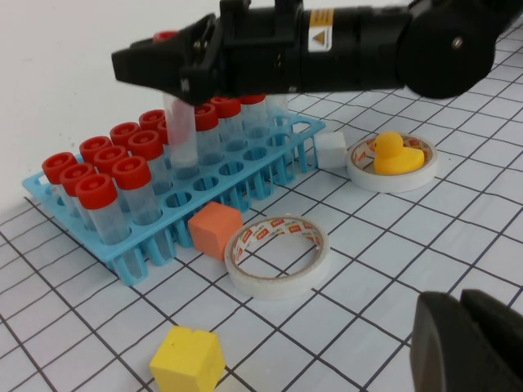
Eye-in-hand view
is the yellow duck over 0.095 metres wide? No
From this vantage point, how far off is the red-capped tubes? 0.383 metres
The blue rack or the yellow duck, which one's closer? The blue rack
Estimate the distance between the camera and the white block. 0.543 metres
